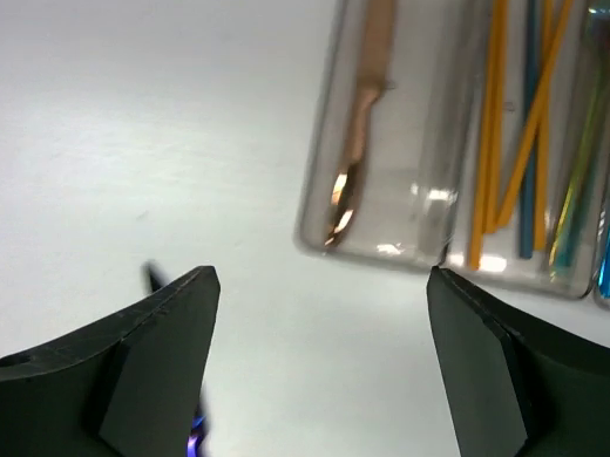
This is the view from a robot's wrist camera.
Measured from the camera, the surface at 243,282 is 0.307m away.
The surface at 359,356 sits 0.304m from the camera.
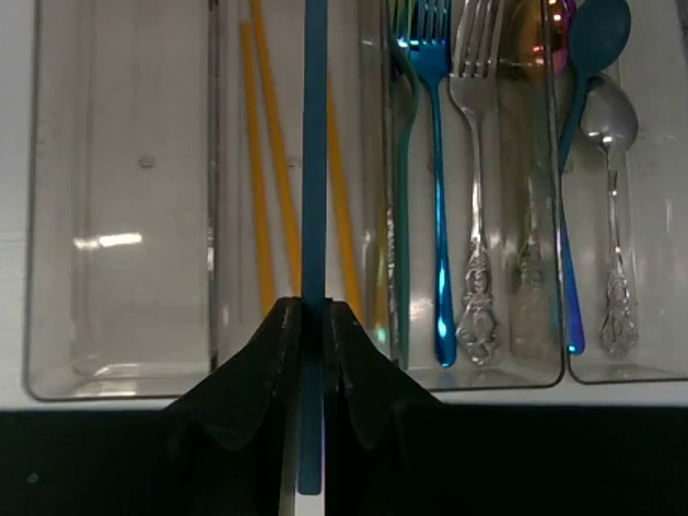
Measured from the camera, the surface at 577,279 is 0.342m away.
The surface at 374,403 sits 0.082m from the camera.
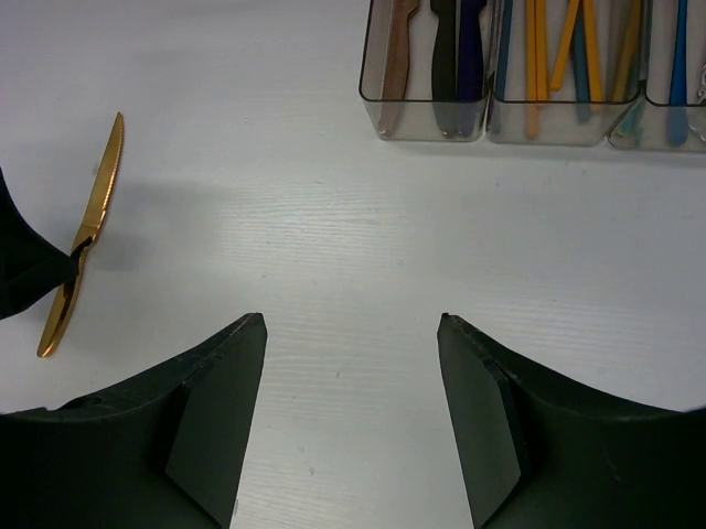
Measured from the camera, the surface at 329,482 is 0.294m away.
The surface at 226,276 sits 0.333m from the camera.
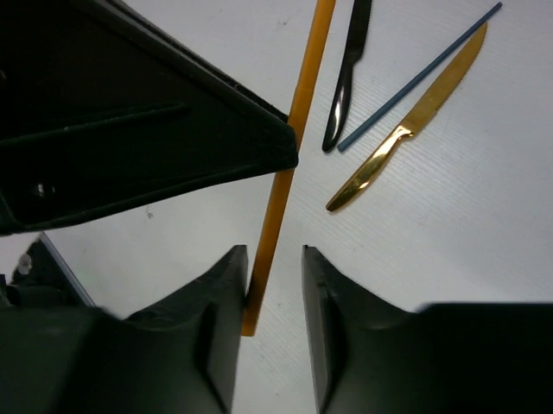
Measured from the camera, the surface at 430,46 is 0.314m away.
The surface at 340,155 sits 0.333m from the camera.
